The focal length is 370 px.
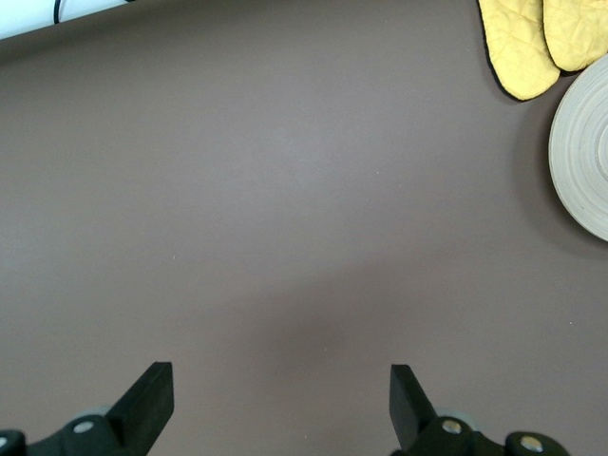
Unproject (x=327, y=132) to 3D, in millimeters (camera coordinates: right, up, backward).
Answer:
(30, 150, -556)

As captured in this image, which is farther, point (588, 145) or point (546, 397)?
point (546, 397)

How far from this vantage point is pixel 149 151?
1.849 ft

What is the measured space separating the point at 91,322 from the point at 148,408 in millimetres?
548

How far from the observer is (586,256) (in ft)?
1.855

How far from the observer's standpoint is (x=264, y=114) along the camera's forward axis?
0.556 m

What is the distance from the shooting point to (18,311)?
585 millimetres

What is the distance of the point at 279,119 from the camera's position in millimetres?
556

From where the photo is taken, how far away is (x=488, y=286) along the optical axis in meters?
0.570

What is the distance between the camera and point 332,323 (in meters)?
0.577

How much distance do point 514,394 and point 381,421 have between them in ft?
0.709

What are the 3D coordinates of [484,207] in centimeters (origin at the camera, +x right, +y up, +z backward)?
(27.1, 3.8, -56.1)

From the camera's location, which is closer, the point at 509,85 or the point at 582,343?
the point at 509,85

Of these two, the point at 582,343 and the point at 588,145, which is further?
the point at 582,343

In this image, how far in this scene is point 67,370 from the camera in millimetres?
590

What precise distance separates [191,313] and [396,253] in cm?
33.5

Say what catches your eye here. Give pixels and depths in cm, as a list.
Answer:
- plate (584, 161): 53.3 cm

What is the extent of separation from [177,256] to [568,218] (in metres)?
0.609
